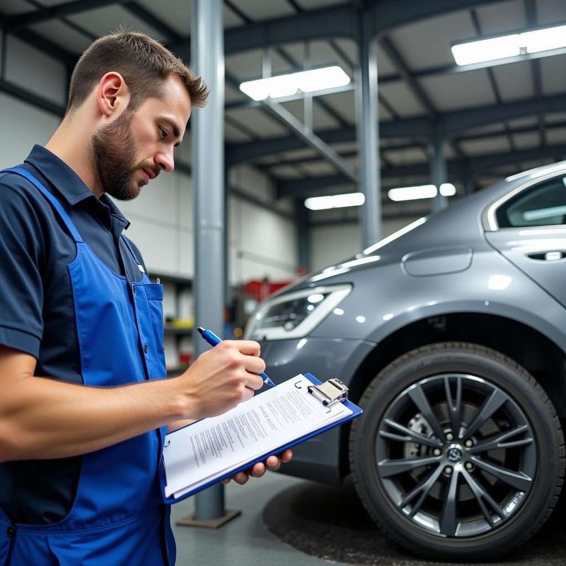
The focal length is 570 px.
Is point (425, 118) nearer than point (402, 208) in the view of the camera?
Yes

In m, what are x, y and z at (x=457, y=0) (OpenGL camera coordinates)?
(2.00, 3.23, -6.55)

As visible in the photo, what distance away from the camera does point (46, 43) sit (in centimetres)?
866

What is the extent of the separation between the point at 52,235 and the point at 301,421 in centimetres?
55

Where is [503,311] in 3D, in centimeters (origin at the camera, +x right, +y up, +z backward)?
(78, -10, -203)

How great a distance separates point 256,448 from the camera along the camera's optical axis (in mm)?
1035

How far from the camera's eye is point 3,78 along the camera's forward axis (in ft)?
25.6

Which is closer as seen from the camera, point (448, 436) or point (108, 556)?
point (108, 556)

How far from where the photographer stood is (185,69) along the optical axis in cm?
122

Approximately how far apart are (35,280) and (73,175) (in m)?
0.27

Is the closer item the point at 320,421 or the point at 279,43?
the point at 320,421

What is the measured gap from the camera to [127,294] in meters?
1.16

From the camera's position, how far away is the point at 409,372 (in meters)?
2.08

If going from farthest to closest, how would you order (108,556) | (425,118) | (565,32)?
(425,118)
(565,32)
(108,556)

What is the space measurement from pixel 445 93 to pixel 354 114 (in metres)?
2.01

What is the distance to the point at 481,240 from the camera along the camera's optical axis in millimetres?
2180

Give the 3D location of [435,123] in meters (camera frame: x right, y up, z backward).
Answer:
(3.11, 3.25, -11.68)

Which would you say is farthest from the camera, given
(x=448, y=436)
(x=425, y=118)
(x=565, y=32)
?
(x=425, y=118)

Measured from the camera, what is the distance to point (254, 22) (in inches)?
314

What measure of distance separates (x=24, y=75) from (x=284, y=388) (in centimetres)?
856

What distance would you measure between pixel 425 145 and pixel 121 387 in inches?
555

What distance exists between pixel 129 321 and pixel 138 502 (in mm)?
339

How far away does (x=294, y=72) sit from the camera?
294 inches
